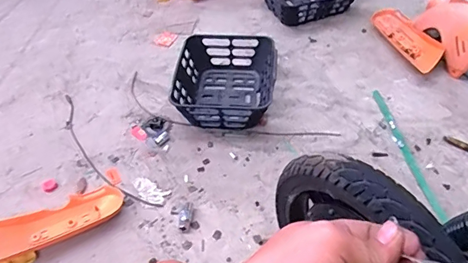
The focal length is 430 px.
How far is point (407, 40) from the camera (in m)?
1.383
